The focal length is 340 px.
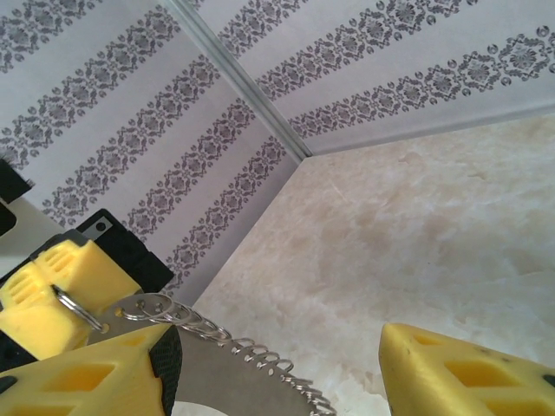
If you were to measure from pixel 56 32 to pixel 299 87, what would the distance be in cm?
51.0

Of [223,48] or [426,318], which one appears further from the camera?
[223,48]

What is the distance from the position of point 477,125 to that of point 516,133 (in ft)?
0.324

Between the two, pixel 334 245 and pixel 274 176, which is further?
pixel 274 176

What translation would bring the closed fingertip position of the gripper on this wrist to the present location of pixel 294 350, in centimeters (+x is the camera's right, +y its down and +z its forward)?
(2.3, 16.0, 38.5)

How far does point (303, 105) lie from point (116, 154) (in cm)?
44.5

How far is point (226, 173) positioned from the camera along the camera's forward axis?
0.875m

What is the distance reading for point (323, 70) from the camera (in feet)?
2.318

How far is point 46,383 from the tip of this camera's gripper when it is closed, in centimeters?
5.3

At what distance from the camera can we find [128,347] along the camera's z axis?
76 mm

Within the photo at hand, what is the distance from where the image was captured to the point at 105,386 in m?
0.061

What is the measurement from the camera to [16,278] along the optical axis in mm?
169

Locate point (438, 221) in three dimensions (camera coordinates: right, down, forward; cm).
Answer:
(22.0, 1.3, 46.5)

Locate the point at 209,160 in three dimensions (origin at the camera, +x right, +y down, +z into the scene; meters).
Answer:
(-0.170, -0.127, 0.849)

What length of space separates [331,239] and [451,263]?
226mm

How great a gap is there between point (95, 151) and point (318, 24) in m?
0.516

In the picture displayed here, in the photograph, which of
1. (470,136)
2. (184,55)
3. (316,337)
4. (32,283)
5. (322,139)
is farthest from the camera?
(322,139)

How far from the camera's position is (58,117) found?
2.220 ft

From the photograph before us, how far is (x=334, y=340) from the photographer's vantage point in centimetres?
44.5

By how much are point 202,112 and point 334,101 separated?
0.320m

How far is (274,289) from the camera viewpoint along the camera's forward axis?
0.613m

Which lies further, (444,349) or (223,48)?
(223,48)

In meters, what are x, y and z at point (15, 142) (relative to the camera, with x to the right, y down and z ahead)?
(-0.499, -0.131, 0.641)

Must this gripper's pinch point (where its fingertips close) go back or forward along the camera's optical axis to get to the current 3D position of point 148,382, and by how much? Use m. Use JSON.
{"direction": "back", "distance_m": 0.019}

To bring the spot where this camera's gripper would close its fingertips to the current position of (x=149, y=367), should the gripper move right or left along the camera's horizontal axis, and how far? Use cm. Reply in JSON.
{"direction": "left", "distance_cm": 2.9}

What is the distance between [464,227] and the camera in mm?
430

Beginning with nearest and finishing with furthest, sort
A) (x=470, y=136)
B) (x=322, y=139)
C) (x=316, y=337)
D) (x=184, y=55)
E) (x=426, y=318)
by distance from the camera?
(x=426, y=318) < (x=316, y=337) < (x=470, y=136) < (x=184, y=55) < (x=322, y=139)
